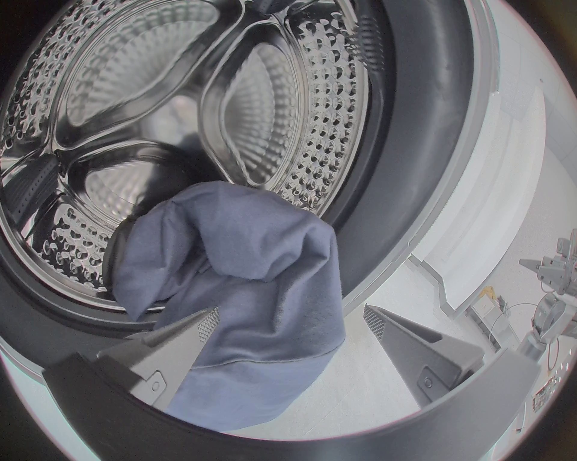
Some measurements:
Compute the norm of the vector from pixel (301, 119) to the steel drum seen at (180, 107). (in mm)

approximately 238 mm

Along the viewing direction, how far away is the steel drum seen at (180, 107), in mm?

approximately 158 mm

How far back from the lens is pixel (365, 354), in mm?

approximately 476 mm

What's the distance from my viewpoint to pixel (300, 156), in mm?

approximately 330 mm

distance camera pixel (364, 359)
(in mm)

approximately 456 mm

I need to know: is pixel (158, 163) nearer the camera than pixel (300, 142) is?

yes

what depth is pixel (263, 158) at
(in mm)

approximately 334 mm

